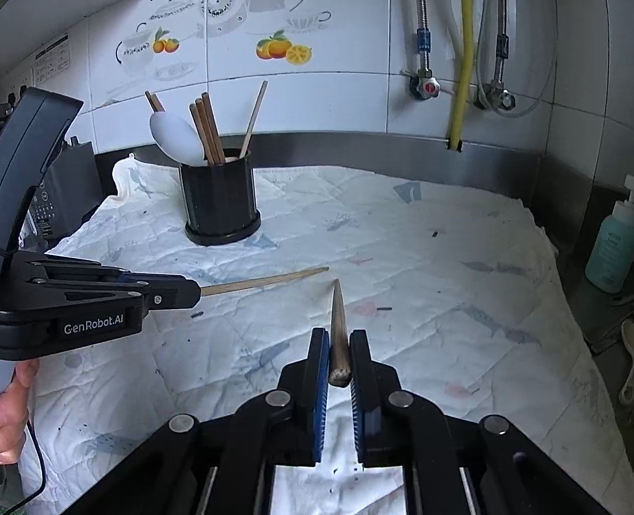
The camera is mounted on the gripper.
1. What's the camera depth reading for point <220, 387>?
218 mm
2. Say which is nearer to the lens: point <378, 377> or point <236, 341>.
point <378, 377>
3. hey which is further back, point <213, 375> or point <455, 193>
point <455, 193>
4. Depth of point <314, 414> from the viewer?
77 mm
